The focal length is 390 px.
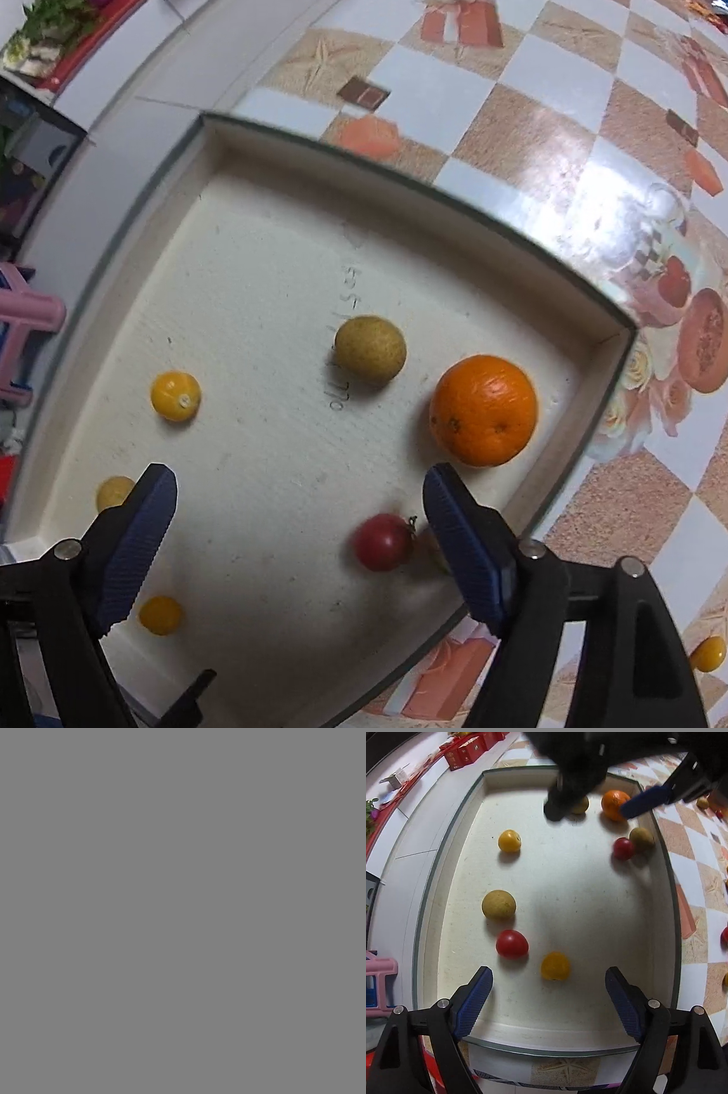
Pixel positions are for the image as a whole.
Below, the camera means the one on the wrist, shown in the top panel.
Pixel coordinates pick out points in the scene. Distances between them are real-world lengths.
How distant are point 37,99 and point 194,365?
1323mm

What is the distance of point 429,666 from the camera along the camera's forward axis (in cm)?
14.4

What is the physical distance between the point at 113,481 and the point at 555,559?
182 millimetres

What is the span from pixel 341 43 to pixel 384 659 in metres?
0.329

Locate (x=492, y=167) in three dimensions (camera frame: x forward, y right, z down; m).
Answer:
(0.166, 0.065, -0.094)

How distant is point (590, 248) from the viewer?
0.154 m

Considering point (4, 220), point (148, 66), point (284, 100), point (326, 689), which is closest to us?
point (326, 689)

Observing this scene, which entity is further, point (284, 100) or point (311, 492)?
point (284, 100)

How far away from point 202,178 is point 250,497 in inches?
6.35

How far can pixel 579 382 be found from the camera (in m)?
0.147

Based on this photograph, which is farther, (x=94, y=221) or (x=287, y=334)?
(x=94, y=221)

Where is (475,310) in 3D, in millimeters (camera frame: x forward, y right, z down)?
(155, 46, -22)

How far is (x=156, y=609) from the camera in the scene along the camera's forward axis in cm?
14.8

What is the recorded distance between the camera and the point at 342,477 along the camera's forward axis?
0.156m

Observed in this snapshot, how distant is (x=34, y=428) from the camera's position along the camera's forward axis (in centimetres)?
15.1

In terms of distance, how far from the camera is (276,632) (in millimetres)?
153

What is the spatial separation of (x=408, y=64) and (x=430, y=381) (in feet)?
0.591

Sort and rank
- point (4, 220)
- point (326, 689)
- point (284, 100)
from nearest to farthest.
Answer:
1. point (326, 689)
2. point (284, 100)
3. point (4, 220)

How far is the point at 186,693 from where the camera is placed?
0.118 metres

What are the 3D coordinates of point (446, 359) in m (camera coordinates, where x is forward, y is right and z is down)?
(0.155, 0.033, -0.002)

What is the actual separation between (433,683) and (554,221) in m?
0.225

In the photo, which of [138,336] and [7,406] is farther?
[7,406]

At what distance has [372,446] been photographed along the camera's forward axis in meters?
0.156
